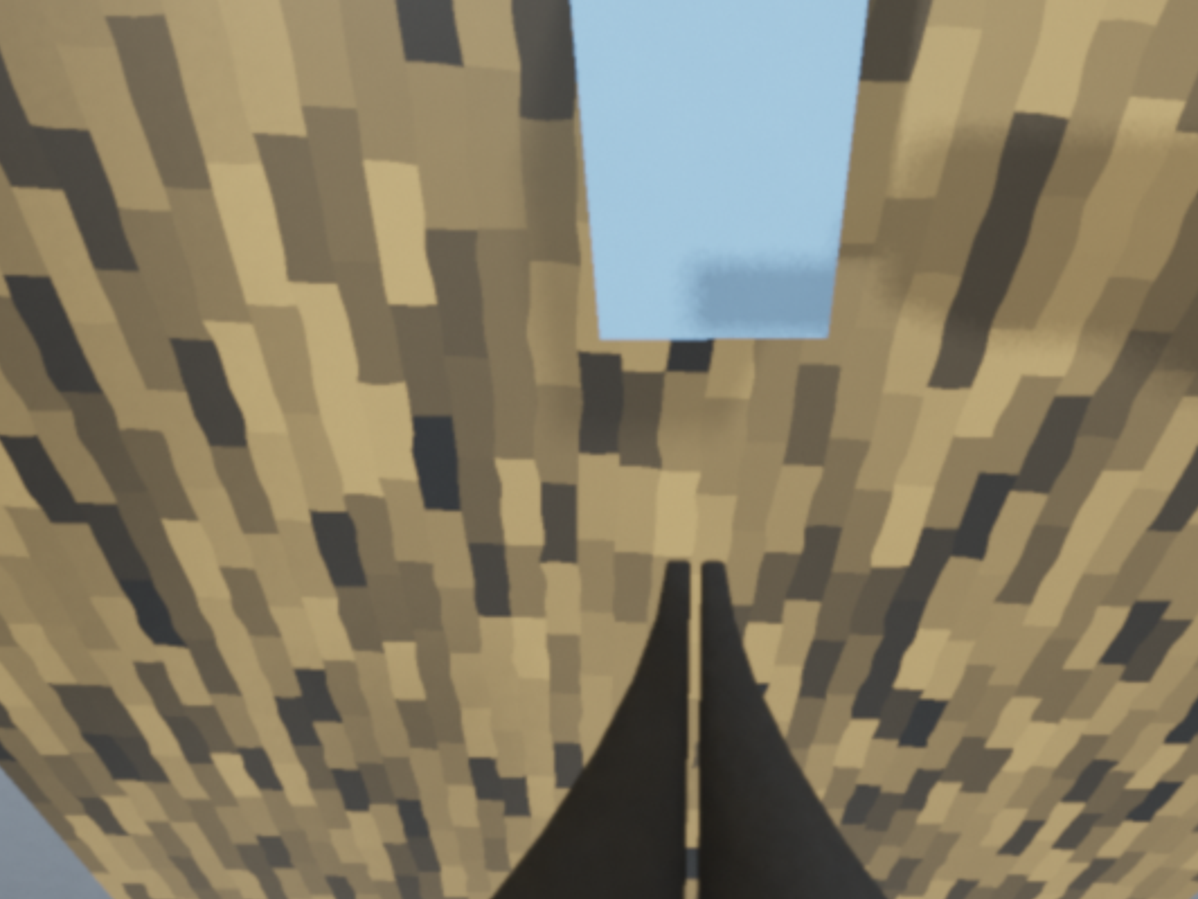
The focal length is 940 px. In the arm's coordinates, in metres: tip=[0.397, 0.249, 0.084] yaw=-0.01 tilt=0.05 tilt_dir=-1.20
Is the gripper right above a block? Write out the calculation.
Block: at (717, 93)
Going straight down, the gripper lands at: (690, 171)
Gap right in the image ≈ 0.006 m
Gap up in the image ≈ 0.016 m
Image right, in the arm's axes = (cos(yaw), sin(yaw)) = (cos(-0.01), sin(-0.01)) = (1.000, -0.010)
Image up, in the arm's axes = (-sin(yaw), cos(yaw)) = (0.010, 1.000)
Move = gap right · image right + gap up · image up = 0.006 · (1.000, -0.010) + 0.016 · (0.010, 1.000) = (0.006, 0.016) m
New position = tip + move = (0.397, 0.249) + (0.006, 0.016) = (0.403, 0.265) m
Length of the move = √(0.006² + 0.016²) = 0.017 m
Lined up (within 0.02 m)? 0.017 < 0.02, so yes
